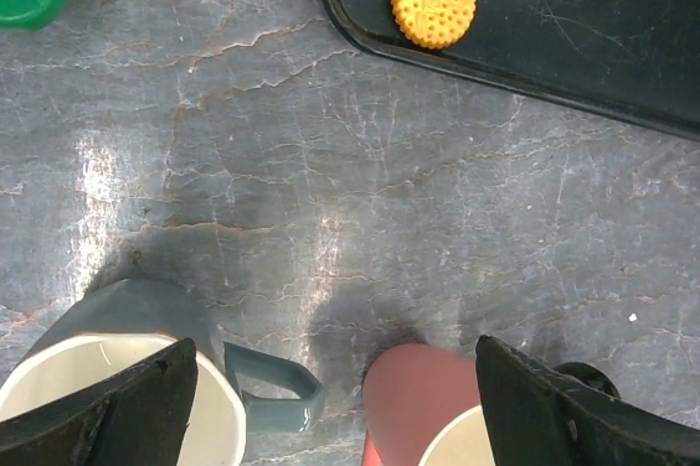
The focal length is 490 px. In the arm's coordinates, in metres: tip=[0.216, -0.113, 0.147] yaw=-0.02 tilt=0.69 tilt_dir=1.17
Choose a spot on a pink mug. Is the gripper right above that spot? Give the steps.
Pink mug: pixel (426, 424)
Going straight down, the gripper lands at: (265, 271)
Gap right in the image ~ 0.059 m
Gap up in the image ~ -0.060 m
Image right, in the arm's axes = (cos(yaw), sin(yaw)) = (cos(-0.02), sin(-0.02)) = (1.000, -0.020)
Image up, in the arm's axes = (-sin(yaw), cos(yaw)) = (0.020, 1.000)
Move = gap right * image right + gap up * image up = 0.059 * (1.000, -0.020) + (-0.060) * (0.020, 1.000) = (0.058, -0.061) m
Target = tip + move = (0.216, -0.113) + (0.058, -0.061) = (0.274, -0.174) m
Distance to move = sqrt(0.058**2 + (-0.061)**2) = 0.084 m
Lined up (within 0.02 m)? 0.084 >= 0.02, so no
